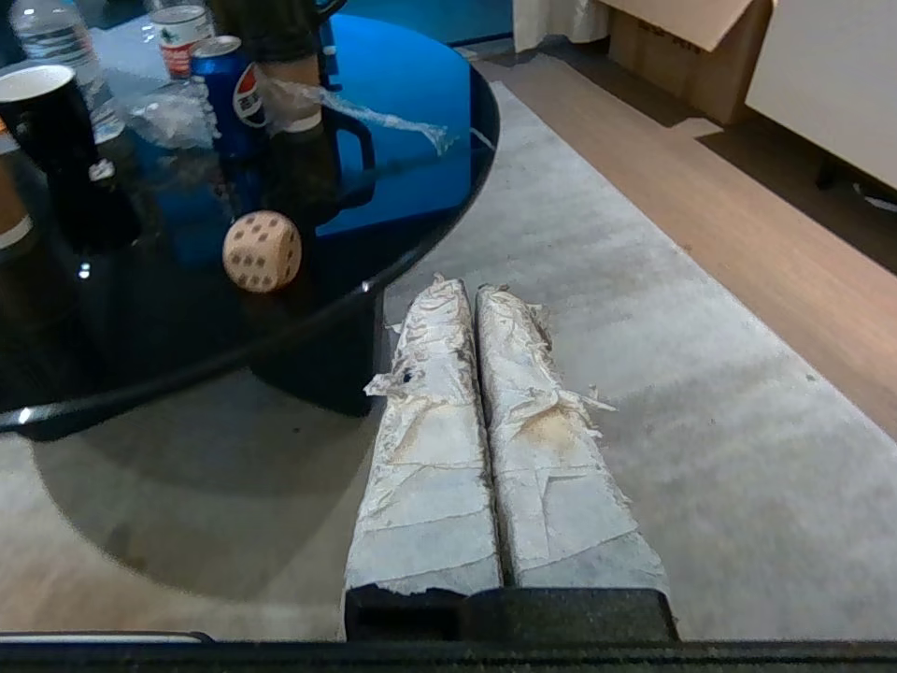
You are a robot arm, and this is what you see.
Prompt: Stitching this image onto the left end of a panorama, would the box at <684, 40> sit nearer the stitch line than the far edge?
Response: yes

Prompt: After a left-right mirror of this image, would the large beige die at <261, 250> sit in the left or right half?
Response: right

Prompt: If the image were mistakenly rotated a full 360 degrees, which side of centre would the box at <684, 40> land on, right or left?
Response: right

